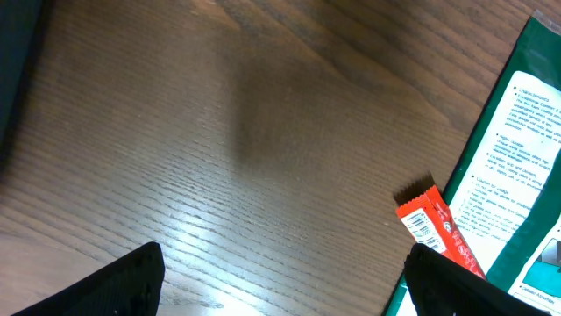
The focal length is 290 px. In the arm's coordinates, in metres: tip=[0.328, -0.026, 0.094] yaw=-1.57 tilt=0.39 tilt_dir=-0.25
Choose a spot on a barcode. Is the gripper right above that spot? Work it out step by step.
Barcode: pixel (417, 223)
Where the gripper would land: (265, 194)
Offset right in the image ≈ 0.102 m
Offset up in the image ≈ -0.017 m
Image right, in the arm's axes = (cos(yaw), sin(yaw)) = (cos(-1.57), sin(-1.57)) = (0.001, -1.000)
Image up, in the arm's axes = (-sin(yaw), cos(yaw)) = (1.000, 0.001)
Move = offset right × image right + offset up × image up = 0.102 × (0.001, -1.000) + (-0.017) × (1.000, 0.001) = (-0.017, -0.102) m
New position = tip + move = (0.328, -0.026) + (-0.017, -0.102) = (0.311, -0.128) m
Length of the move = √((-0.017)² + (-0.102)²) = 0.103 m
Lined up (within 0.02 m)? 0.103 ≥ 0.02, so no
